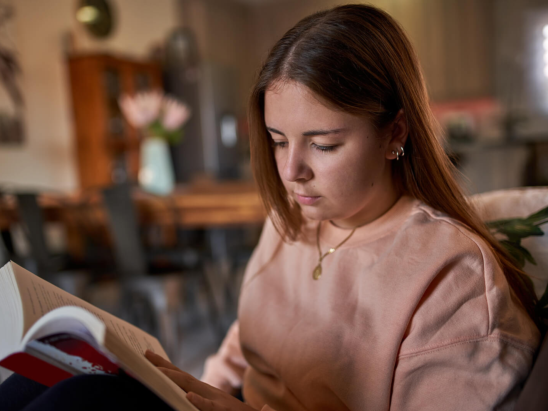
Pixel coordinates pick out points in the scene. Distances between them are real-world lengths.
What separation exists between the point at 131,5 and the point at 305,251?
5.04 metres

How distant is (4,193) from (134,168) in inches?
85.2

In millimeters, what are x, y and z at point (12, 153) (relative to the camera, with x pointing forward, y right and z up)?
(3683, -2065, 411)

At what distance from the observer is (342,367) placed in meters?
0.67

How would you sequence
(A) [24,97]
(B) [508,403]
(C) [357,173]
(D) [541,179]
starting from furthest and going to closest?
(A) [24,97]
(D) [541,179]
(C) [357,173]
(B) [508,403]

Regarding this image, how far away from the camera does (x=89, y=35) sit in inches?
173

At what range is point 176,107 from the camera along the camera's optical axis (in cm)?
301

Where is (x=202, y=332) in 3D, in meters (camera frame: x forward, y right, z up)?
(2.55, -0.39, -0.69)

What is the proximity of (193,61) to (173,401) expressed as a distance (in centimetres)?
330

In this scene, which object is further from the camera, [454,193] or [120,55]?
[120,55]

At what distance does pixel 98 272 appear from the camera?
7.48 feet

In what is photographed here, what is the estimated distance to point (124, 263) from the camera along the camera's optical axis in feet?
6.93

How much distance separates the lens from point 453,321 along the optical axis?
600 mm

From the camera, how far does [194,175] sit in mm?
4780

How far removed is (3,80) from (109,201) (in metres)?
2.24

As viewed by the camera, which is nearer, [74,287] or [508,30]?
[74,287]

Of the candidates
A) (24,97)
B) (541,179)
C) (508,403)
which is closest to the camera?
(508,403)

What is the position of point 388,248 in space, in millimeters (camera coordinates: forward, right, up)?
(715, 172, -64)

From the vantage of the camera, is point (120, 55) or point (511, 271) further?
point (120, 55)

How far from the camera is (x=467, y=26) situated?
200 inches

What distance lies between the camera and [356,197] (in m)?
0.69

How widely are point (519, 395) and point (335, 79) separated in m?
0.45

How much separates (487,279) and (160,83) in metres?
5.08
